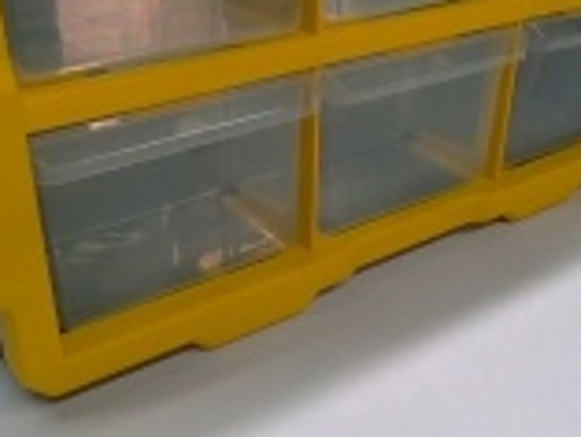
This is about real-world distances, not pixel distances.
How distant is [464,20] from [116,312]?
0.194 metres

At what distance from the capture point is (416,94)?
1.196ft

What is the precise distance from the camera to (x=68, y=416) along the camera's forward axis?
0.293 metres

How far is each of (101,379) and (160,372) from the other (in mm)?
23

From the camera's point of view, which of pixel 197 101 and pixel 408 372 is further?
pixel 408 372

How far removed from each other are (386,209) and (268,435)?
0.138 m

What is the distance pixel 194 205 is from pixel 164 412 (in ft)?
0.263

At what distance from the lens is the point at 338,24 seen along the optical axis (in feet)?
1.041

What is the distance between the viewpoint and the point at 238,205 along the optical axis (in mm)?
326

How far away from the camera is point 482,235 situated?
41.9 cm

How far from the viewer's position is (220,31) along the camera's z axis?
288mm

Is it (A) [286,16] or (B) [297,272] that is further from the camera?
(B) [297,272]

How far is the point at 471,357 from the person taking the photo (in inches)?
12.93

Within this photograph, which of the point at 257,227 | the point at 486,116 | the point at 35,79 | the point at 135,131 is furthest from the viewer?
the point at 486,116

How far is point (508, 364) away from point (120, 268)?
6.33 inches

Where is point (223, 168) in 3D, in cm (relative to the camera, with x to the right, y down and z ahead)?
(-2.6, -1.9, 31.4)

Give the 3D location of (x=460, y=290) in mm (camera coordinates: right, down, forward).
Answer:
(79, 34, 373)

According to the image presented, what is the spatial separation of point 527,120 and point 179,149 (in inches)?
8.61

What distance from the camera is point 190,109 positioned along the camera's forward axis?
284 millimetres

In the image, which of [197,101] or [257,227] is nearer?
[197,101]

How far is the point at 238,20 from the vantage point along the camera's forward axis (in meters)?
0.290

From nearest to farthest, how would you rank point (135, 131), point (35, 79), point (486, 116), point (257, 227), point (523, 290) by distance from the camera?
point (35, 79), point (135, 131), point (257, 227), point (523, 290), point (486, 116)

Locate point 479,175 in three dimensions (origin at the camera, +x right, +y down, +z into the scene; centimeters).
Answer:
(9.7, -2.1, 41.6)
